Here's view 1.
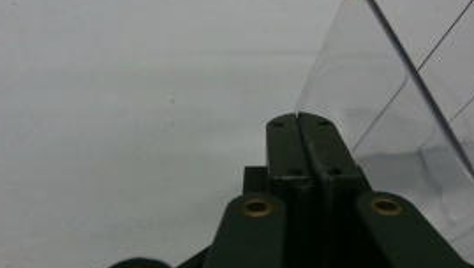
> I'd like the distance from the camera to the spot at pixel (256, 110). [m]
0.191 m
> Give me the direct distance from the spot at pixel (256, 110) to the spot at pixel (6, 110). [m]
0.110 m
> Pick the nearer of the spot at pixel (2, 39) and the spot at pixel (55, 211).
the spot at pixel (55, 211)
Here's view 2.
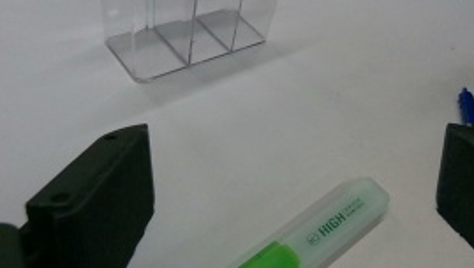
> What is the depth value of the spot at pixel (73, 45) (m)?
0.301 m
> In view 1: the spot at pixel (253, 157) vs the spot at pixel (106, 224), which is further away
the spot at pixel (253, 157)
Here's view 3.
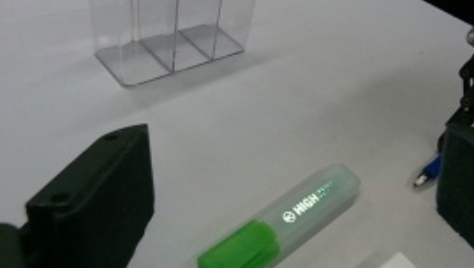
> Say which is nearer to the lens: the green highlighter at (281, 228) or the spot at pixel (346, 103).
the green highlighter at (281, 228)
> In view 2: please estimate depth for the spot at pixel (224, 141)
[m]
0.261 m
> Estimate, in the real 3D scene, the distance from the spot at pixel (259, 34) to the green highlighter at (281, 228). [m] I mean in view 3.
0.242 m
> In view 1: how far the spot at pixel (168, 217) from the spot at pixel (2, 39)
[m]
0.121 m
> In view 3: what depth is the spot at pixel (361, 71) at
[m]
0.382 m
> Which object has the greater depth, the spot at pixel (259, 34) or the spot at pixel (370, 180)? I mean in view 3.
the spot at pixel (259, 34)
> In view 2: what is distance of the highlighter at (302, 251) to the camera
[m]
0.202 m
